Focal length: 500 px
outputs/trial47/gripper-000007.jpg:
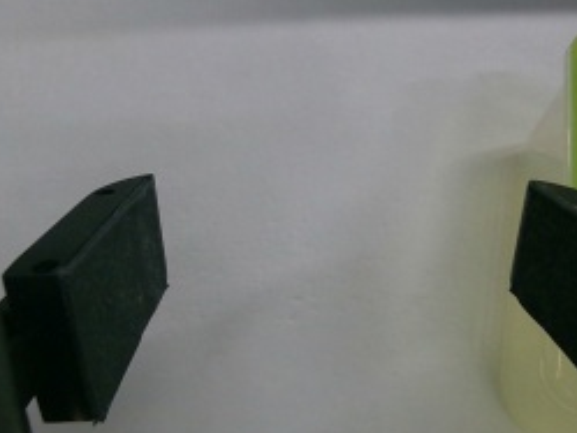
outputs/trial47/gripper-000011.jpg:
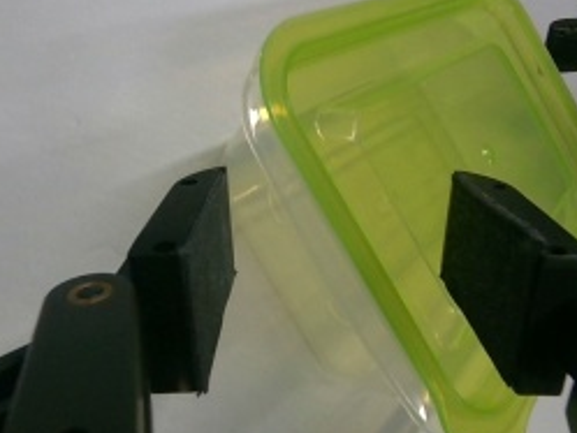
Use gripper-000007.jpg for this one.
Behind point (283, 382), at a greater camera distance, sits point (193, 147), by 3.5 centimetres.
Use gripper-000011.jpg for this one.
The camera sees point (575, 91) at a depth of 33.5 centimetres.
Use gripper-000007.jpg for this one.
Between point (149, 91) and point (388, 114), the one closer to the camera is point (149, 91).
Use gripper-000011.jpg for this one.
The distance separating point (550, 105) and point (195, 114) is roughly 14.2 centimetres.
